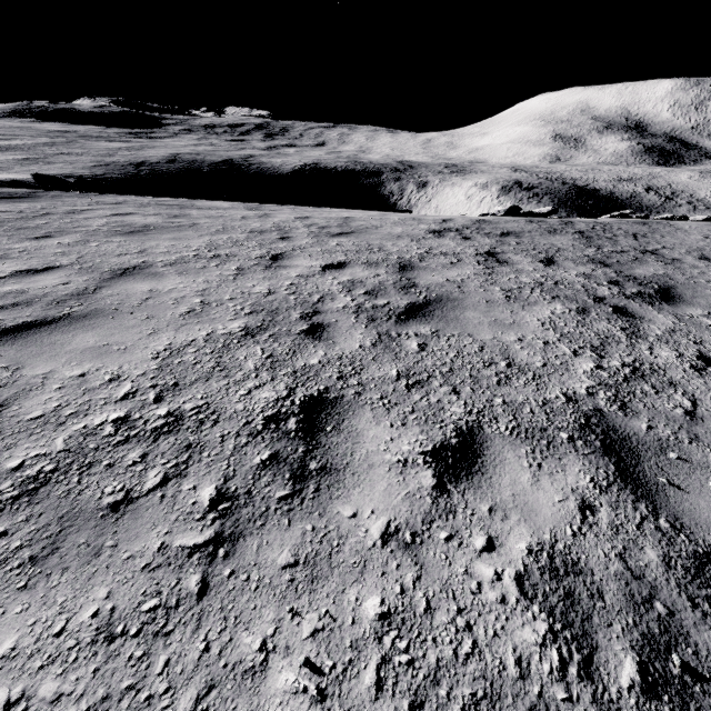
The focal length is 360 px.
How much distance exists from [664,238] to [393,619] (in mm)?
12323

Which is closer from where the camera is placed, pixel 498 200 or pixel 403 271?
pixel 403 271

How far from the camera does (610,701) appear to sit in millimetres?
1336

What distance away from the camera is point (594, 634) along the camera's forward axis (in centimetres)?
152

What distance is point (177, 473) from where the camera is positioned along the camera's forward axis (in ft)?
6.89

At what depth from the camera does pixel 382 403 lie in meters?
2.77

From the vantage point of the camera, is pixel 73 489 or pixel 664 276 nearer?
pixel 73 489

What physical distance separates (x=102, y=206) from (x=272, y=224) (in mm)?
4796

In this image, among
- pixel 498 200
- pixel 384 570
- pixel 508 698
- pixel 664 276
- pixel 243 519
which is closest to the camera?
pixel 508 698

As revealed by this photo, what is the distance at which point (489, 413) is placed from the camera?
275 cm

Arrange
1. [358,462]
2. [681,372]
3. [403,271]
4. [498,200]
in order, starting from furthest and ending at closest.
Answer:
[498,200]
[403,271]
[681,372]
[358,462]

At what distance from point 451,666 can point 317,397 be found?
5.88ft

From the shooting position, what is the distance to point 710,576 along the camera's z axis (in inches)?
69.5

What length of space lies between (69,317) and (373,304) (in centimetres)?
330

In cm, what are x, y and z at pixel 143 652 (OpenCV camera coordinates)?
(-82, 115, 138)

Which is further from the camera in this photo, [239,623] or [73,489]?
[73,489]

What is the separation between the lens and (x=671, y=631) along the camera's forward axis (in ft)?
5.08

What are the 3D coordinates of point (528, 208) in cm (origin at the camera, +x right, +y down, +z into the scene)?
(3347, -2852, 6888)

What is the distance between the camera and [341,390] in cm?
289

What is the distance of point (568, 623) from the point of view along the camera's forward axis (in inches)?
61.0

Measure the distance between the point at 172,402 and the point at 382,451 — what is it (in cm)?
159

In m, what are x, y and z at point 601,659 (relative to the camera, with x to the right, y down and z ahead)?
(1.00, 1.24, 1.45)

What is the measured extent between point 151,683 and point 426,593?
3.68 ft
